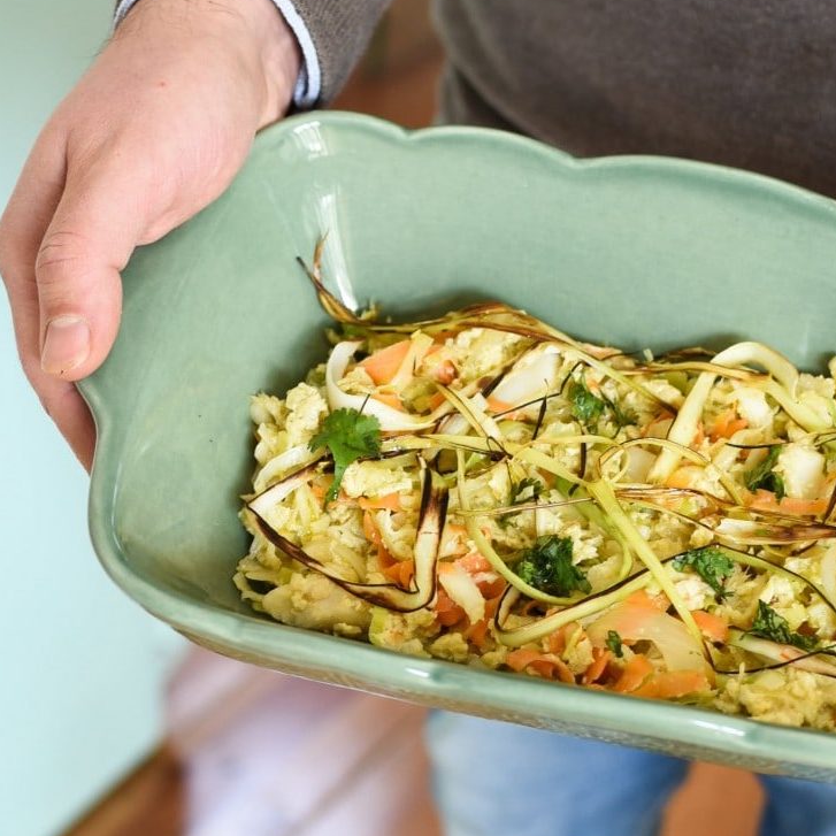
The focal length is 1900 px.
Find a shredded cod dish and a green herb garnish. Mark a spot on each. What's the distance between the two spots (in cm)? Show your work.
Shredded cod dish: at (610, 515), depth ≈ 64.1 cm
Green herb garnish: at (346, 442), depth ≈ 65.9 cm
Difference in the image plane ≈ 9.4 cm
Depth difference = 65.9 - 64.1 = 1.8 cm
Distance = √(difference in the image plane² + depth difference²) = √(9.4² + 1.8²) = 9.6 cm
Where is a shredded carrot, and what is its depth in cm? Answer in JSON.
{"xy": [539, 665], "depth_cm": 61.3}
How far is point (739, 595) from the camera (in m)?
0.643
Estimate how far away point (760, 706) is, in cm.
59.8
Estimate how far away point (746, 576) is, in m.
0.646
